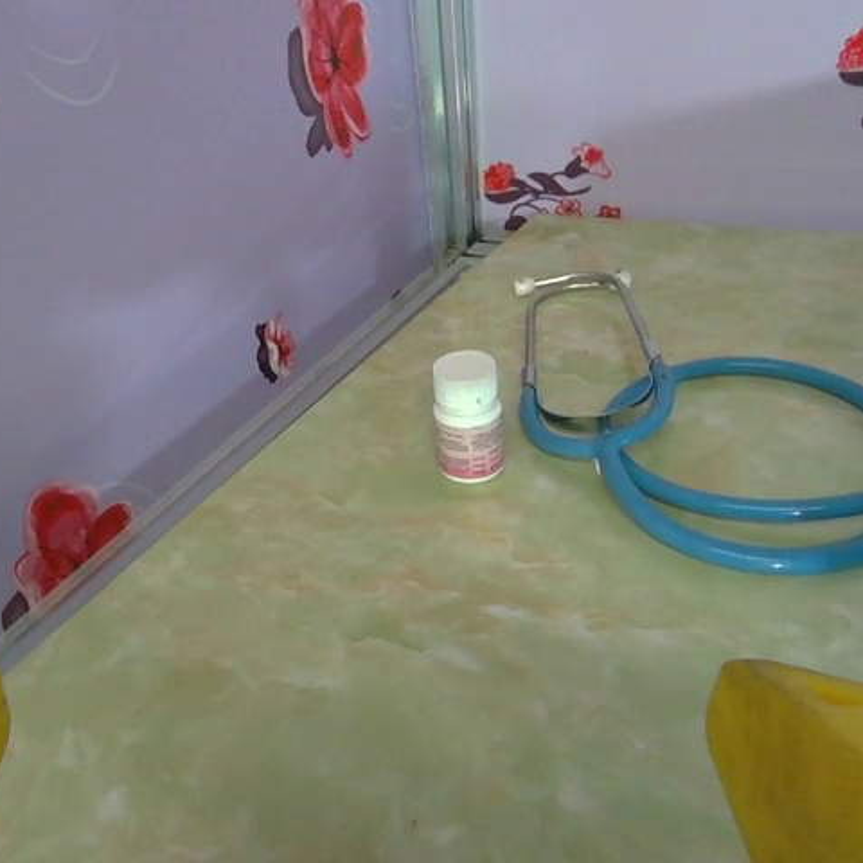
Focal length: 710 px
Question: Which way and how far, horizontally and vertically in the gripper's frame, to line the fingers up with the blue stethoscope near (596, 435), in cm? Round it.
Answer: 10cm right, 8cm down

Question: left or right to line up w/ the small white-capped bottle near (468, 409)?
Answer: Right

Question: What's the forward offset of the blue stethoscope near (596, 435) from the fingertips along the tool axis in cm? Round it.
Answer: ~20cm

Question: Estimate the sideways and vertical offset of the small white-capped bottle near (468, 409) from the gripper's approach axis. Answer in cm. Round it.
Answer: 4cm right, 6cm down

